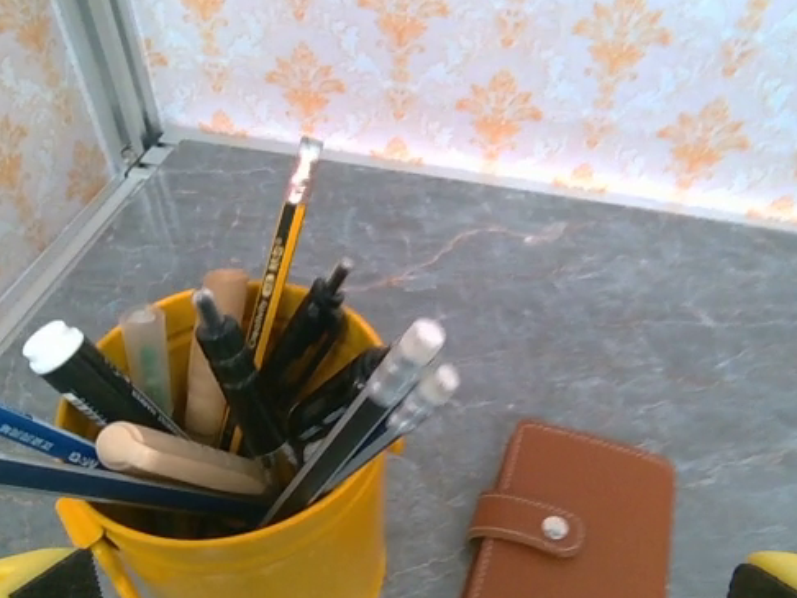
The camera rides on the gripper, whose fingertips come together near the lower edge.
[request] How much does the wrist need to advance for the fingertips to be even with the card holder seen at (564, 562) (millimetres)?
[reply] Roughly 120mm
[request] Looking at the gripper, is the yellow pencil cup seen at (274, 587) off to its left or its right?
[reply] Left
[request] How far must the jaws travel forward to reach the level of the yellow pencil cup seen at (274, 587) (millimetres)?
[reply] Roughly 65mm
[request] is the gripper right of the card holder seen at (564, 562)
[reply] No
